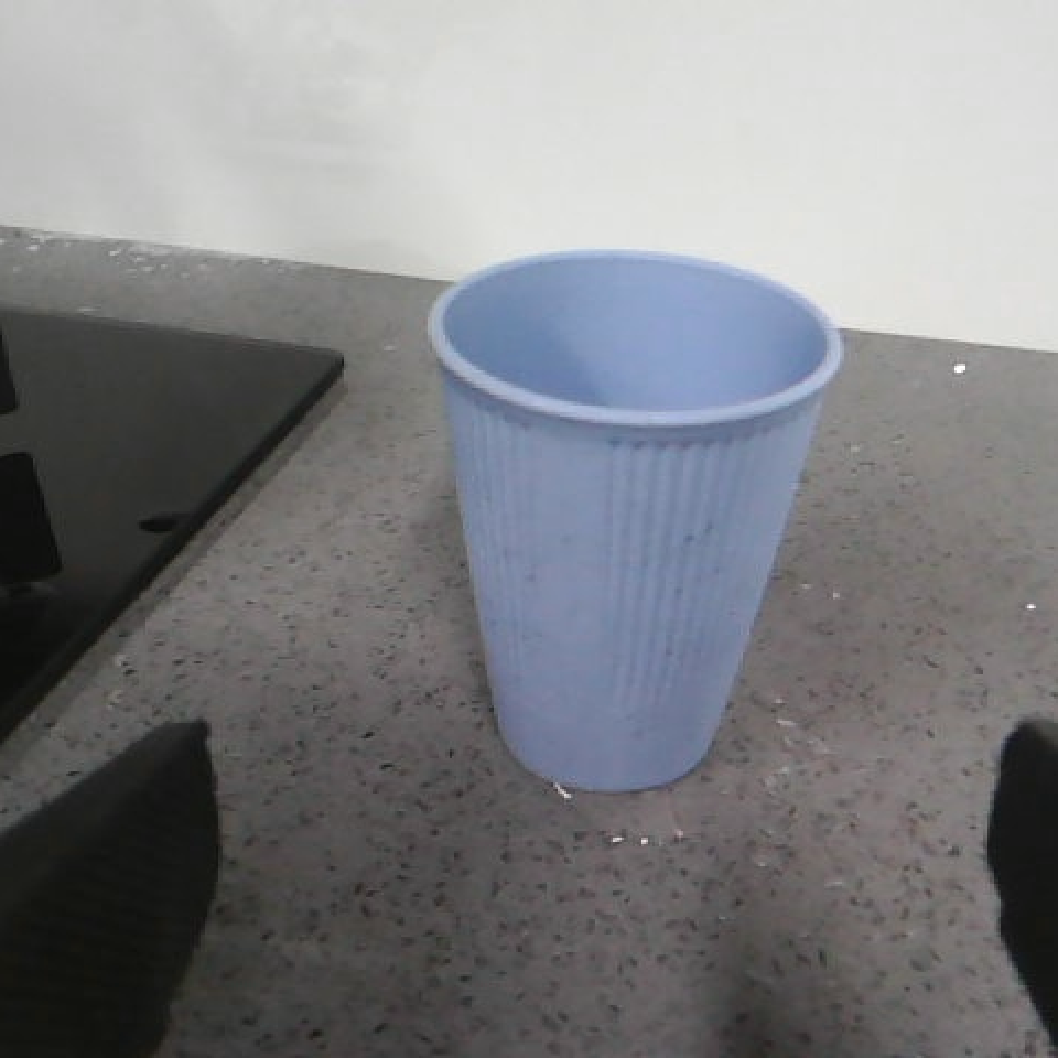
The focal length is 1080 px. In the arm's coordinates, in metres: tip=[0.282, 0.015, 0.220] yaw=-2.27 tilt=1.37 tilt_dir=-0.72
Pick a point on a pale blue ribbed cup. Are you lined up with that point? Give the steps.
Pale blue ribbed cup: pixel (585, 358)
Spot straight below the gripper: below the picture
Error right in the picture ≈ -0.007 m
Error up in the picture ≈ 0.148 m
Picture right, in the arm's axes = (cos(yaw), sin(yaw)) = (cos(-2.27), sin(-2.27)) = (-0.644, -0.765)
Picture up, in the arm's axes = (-sin(yaw), cos(yaw)) = (0.765, -0.644)
Move = error right * picture right + error up * picture up = -0.007 * (-0.644, -0.765) + 0.148 * (0.765, -0.644) = (0.118, -0.090) m
New position = tip + move = (0.282, 0.015) + (0.118, -0.090) = (0.400, -0.075) m
Distance to move = sqrt(0.118^2 + (-0.090)^2) = 0.148 m
Lined up (within 0.02 m)? 0.148 >= 0.02, so no
